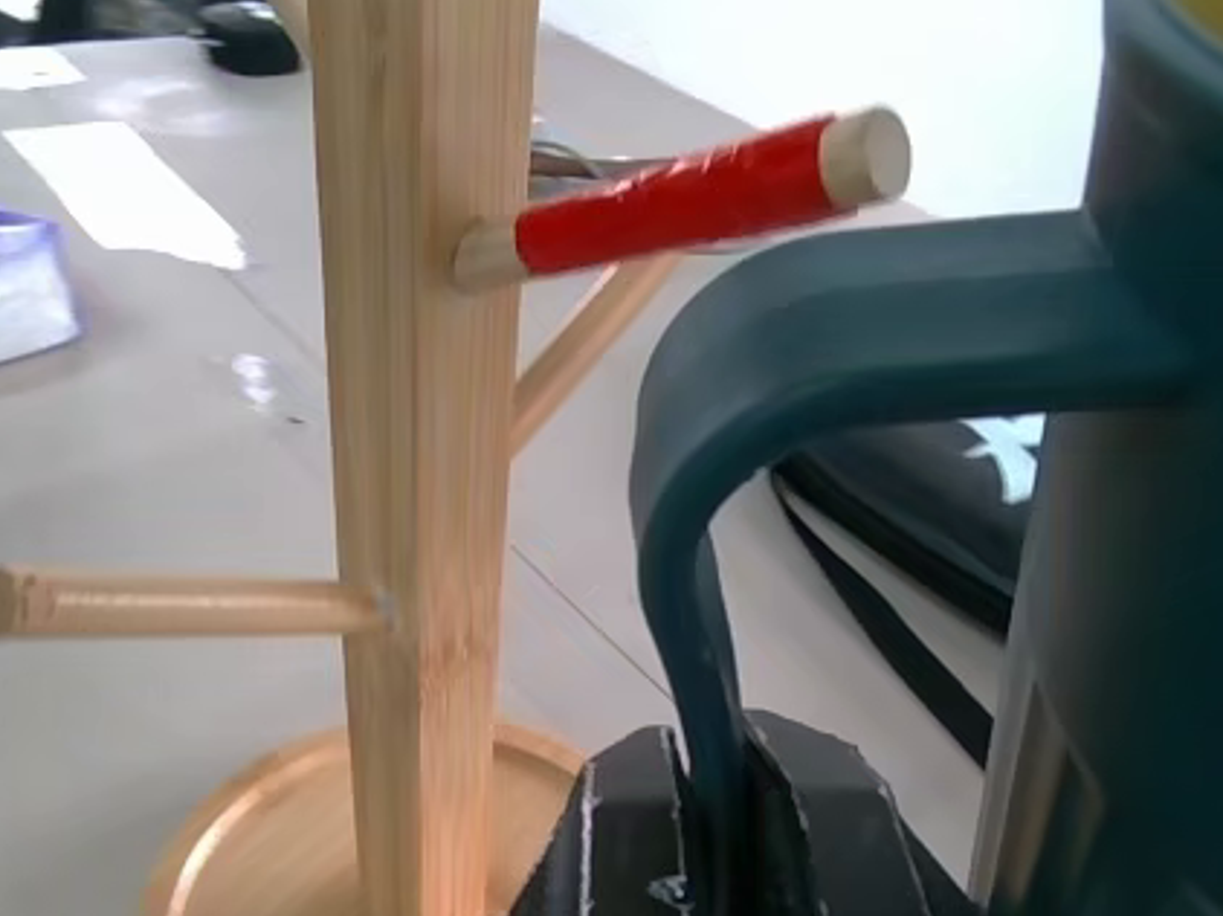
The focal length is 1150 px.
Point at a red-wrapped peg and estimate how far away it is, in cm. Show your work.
Location: (676, 198)
Edges: (669, 161), (694, 247)
Size in pixels = sqrt((694 - 669)^2 + (247 - 161)^2) = 90 px
Actual size ≈ 1.1 cm
Depth = focal length * actual size / size in pixels = 1150 * 1.1 / 90 = 14.1 cm
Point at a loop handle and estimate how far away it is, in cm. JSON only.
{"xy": [839, 375], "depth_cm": 6.4}
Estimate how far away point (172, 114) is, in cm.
62.5
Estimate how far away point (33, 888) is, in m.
0.270
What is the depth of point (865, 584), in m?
0.397
